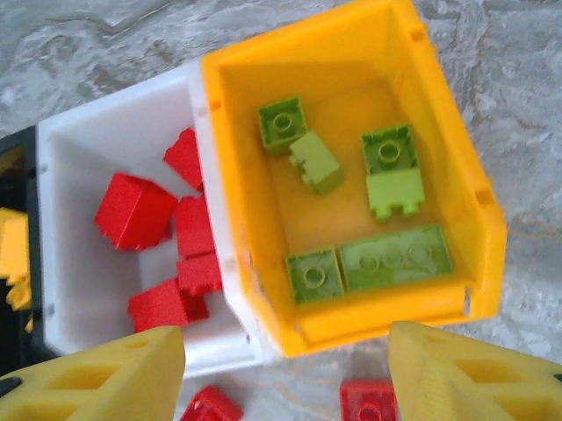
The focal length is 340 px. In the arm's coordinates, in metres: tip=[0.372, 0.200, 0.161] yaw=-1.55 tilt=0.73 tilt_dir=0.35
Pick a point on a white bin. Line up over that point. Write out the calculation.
White bin: at (105, 131)
Spot straight below the gripper: (335, 317)
Offset right in the image ≈ -0.145 m
Offset up in the image ≈ 0.123 m
Image right, in the arm's axes = (cos(yaw), sin(yaw)) = (cos(-1.55), sin(-1.55)) = (0.021, -1.000)
Image up, in the arm's axes = (-sin(yaw), cos(yaw)) = (1.000, 0.021)
Move = offset right × image right + offset up × image up = -0.145 × (0.021, -1.000) + 0.123 × (1.000, 0.021) = (0.120, 0.148) m
New position = tip + move = (0.372, 0.200) + (0.120, 0.148) = (0.492, 0.348) m
Distance to move = √(0.120² + 0.148²) = 0.191 m
Lined up before the move (within 0.02 m)? 0.191 ≥ 0.02, so no
